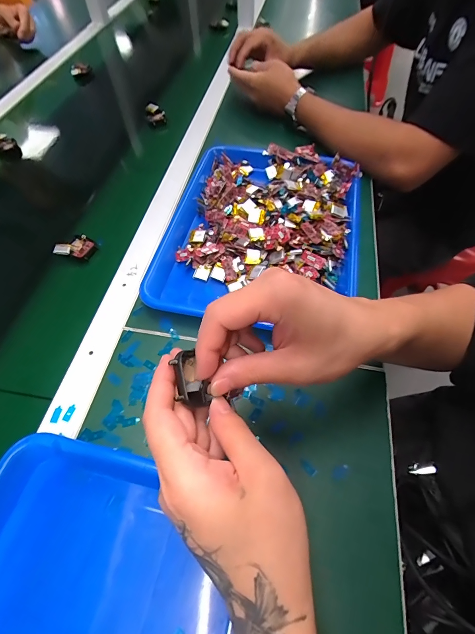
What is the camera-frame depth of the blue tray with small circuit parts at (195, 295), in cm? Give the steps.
Edge pixels: (140, 284), (357, 285)
Actual size across the view: about 30.5 cm
Size in pixels = sqrt((357 - 140)^2 + (285 - 284)^2) = 217 px
Focal length: about 320 px
Depth = focal length * actual size / size in pixels = 320 * 30.5 / 217 = 45.0 cm
